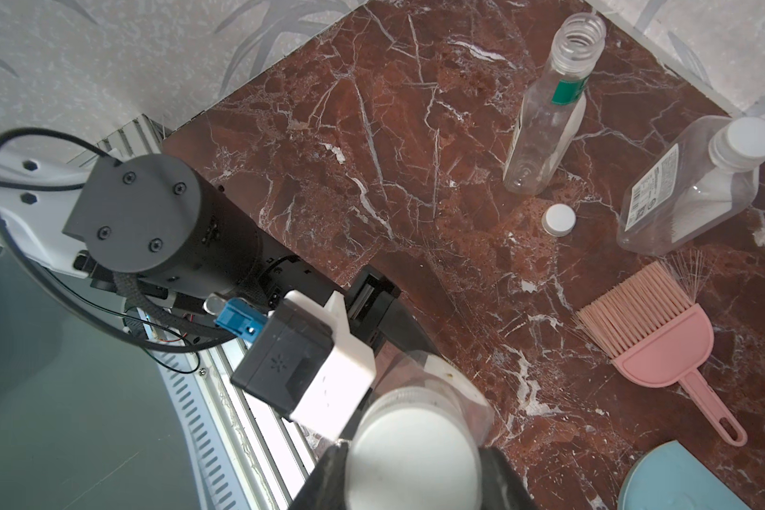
Seen from the camera, the white cap located at x=413, y=481 lies at a depth of 9.0 cm.
The distance between the camera and the square bottle located at x=688, y=186 comes out to 30.1 cm.
From the image, the width of the square bottle located at x=688, y=186 is estimated at 8.8 cm.
The open bottle located at x=547, y=127 is at a depth of 33.2 cm.
